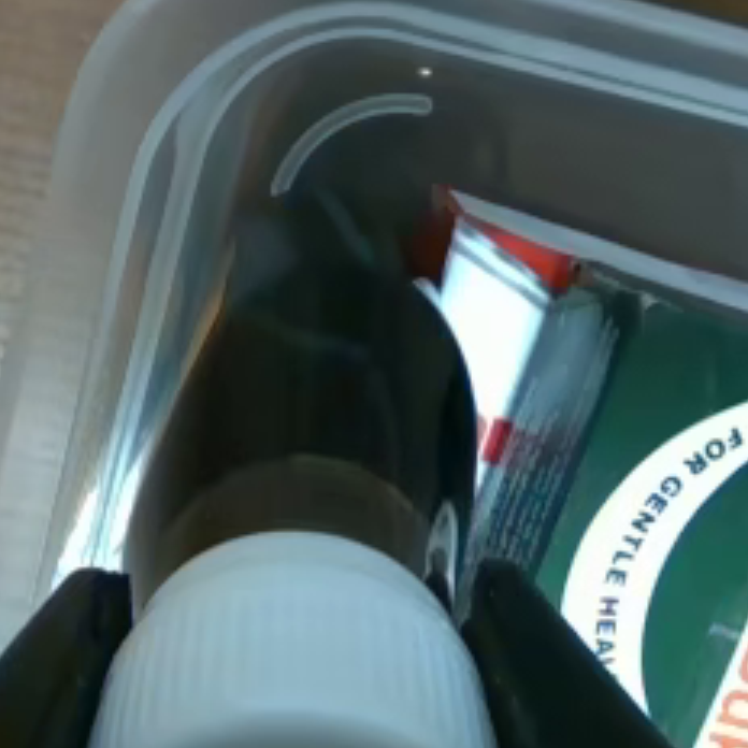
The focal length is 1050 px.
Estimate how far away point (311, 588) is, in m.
0.076
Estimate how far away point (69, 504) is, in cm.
19.9
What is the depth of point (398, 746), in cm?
6.7
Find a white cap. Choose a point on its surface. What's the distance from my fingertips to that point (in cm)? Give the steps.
Where the fingertips would meet: at (256, 622), depth ≈ 9.5 cm
White cap: at (291, 701), depth ≈ 6.8 cm
Ahead = object depth - fingertip depth = 6.8 - 9.5 = -2.7 cm
Right of the fingertips ≈ 0.3 cm
Down from the fingertips ≈ -0.5 cm
Total distance = sqrt(ahead^2 + right^2 + down^2) = sqrt((-2.7)^2 + 0.3^2 + (-0.5)^2) = 2.8 cm
